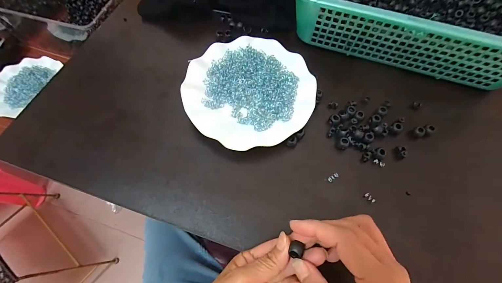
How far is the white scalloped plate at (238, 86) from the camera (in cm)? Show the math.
Edges: (180, 91), (317, 91)
True size ~ 19.8 cm
Size in pixels = 317 - 180 = 137 px
Focal length ~ 230 px
Depth = focal length * true size / size in pixels = 230 * 19.8 / 137 = 33.2 cm
